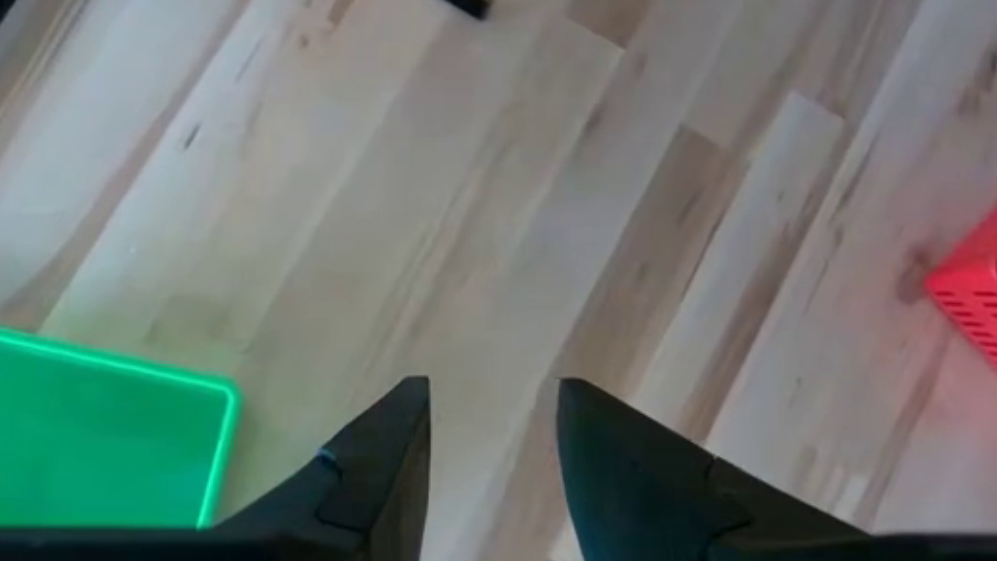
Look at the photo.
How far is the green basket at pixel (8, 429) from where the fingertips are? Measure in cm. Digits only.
28.2

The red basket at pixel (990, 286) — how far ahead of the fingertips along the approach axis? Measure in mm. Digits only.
172

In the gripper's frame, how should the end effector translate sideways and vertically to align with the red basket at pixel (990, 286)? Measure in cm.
23.9 right and 3.5 down

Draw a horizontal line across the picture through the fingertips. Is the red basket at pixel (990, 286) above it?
yes

